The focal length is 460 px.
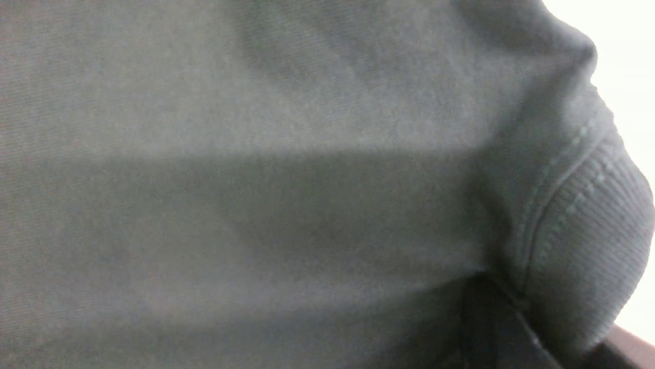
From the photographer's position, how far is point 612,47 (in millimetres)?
139

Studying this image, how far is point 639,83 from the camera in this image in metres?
0.142

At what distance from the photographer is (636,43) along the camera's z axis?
14.0cm
